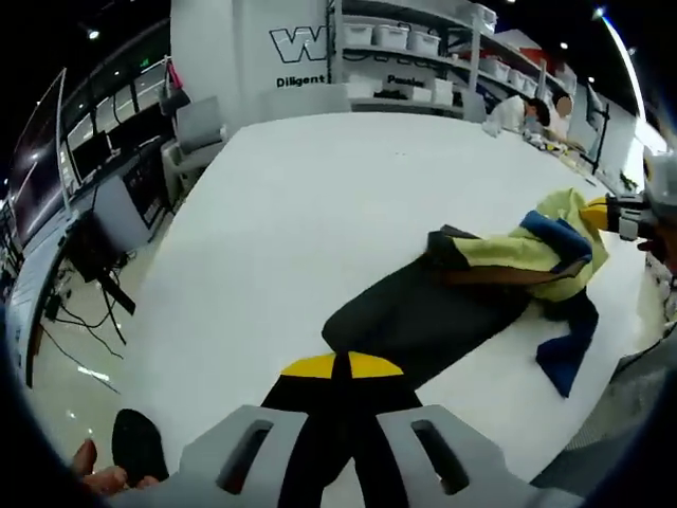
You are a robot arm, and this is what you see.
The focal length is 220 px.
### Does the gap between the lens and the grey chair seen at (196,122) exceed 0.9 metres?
Yep

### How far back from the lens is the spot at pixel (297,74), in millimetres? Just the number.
1811

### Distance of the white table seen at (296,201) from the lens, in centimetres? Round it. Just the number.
33

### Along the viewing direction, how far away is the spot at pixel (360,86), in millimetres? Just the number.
1618

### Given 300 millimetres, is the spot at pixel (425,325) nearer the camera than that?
Yep

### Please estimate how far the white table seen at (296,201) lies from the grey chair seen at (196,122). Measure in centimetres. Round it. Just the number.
202

